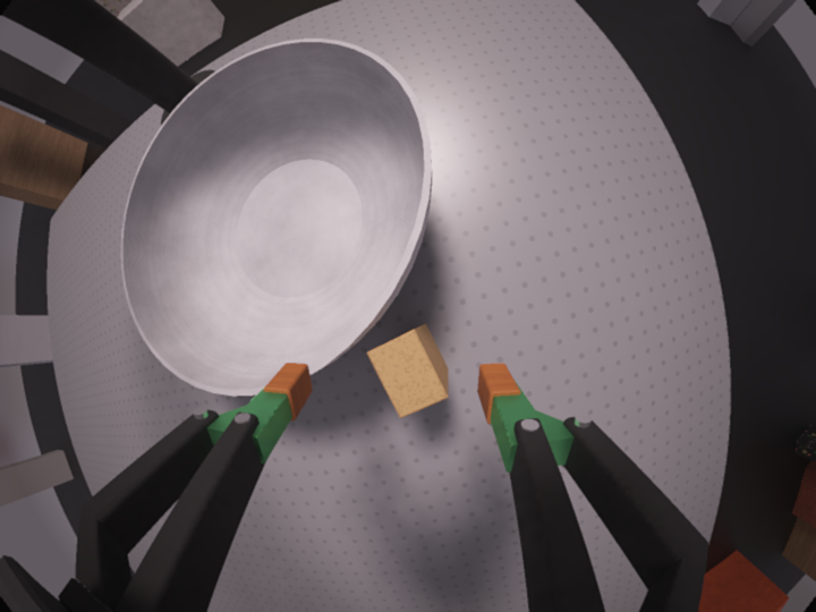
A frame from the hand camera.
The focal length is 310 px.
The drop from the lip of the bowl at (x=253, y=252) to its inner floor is 0.082 metres.
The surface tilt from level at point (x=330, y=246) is 0°.
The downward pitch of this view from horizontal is 83°.
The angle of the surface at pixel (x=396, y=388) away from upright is 90°.
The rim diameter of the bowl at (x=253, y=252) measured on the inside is 0.211 metres.
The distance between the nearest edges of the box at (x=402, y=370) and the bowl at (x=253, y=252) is 0.006 metres.
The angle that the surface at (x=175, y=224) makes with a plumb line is 30°.
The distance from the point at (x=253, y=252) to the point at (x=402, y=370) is 0.165 metres.
